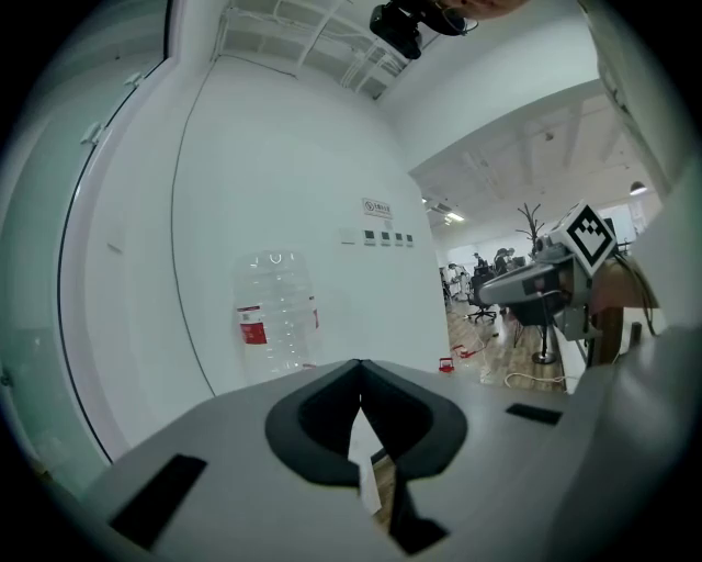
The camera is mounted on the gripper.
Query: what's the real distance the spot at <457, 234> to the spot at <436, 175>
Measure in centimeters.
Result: 345.5
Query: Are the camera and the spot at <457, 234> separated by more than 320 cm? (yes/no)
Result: yes
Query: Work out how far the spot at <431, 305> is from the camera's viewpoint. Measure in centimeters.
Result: 125.8
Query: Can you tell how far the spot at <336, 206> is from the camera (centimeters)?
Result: 85.7
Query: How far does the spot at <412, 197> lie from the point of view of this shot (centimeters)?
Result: 135.0
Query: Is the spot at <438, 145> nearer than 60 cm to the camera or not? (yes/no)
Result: no
